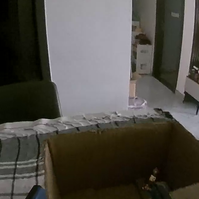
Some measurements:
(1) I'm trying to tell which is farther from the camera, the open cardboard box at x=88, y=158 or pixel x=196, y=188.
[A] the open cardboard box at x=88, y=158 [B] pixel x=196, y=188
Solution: [A]
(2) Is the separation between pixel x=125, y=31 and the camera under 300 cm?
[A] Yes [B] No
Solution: [A]
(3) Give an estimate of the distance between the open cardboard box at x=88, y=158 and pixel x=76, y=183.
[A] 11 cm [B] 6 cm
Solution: [B]
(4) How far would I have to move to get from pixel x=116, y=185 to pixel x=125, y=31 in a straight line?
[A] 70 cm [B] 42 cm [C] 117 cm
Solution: [C]
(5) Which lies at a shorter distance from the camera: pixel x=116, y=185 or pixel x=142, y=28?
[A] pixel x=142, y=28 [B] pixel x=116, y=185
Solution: [B]
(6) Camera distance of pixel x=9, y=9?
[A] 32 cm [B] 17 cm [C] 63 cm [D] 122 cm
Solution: [D]
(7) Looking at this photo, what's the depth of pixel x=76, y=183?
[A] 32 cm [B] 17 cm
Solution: [A]
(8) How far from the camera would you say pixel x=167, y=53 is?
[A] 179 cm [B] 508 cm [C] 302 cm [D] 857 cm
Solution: [C]
